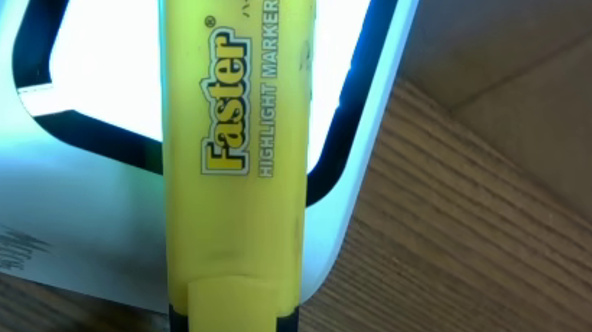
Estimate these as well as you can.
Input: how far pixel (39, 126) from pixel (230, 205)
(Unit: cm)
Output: 4
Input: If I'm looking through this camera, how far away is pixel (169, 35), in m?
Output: 0.07
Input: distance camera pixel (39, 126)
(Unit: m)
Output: 0.08
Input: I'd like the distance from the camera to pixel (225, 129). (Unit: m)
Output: 0.07
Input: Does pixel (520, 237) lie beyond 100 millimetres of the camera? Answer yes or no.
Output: Yes.
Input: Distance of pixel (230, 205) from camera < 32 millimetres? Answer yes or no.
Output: No.
